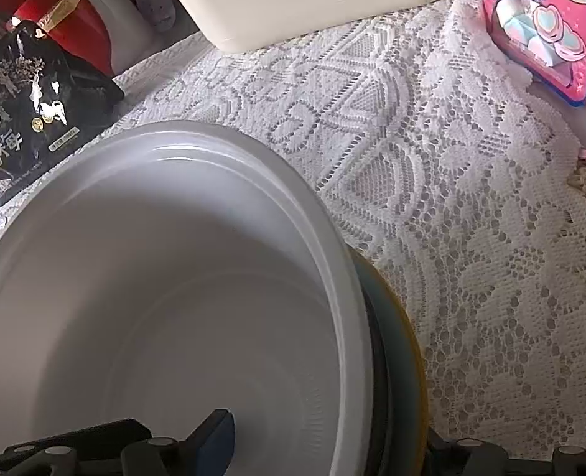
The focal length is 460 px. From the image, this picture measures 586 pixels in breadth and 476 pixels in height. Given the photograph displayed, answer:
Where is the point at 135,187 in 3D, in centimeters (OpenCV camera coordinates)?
(-4.5, -1.5, 12.7)

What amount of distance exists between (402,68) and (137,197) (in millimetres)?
228

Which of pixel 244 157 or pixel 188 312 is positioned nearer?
pixel 244 157

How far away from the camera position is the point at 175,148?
0.377 feet

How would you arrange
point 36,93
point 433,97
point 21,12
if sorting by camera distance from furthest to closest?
point 21,12 → point 36,93 → point 433,97

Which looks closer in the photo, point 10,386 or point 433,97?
point 10,386

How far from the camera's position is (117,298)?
14.9 cm

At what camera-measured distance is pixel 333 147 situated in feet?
0.931

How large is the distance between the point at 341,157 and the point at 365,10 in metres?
0.161

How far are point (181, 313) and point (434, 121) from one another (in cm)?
18.3

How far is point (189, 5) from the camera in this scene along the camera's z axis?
1.225 ft

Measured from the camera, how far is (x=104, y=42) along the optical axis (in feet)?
4.557

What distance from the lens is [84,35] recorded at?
4.270 feet

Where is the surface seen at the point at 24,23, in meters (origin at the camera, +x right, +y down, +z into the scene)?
(-0.274, -0.232, 0.384)

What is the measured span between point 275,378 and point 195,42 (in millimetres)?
465

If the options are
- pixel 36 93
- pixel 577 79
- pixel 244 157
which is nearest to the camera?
pixel 244 157

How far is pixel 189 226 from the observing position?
5.30 inches

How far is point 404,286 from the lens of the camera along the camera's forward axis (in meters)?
0.208

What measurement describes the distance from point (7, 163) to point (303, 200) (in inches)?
20.89

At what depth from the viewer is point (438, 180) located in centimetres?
23.5

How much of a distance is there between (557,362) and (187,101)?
372 mm

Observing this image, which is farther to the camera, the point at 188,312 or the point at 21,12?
the point at 21,12

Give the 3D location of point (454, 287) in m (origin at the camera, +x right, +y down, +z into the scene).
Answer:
(0.072, 0.021, 0.198)
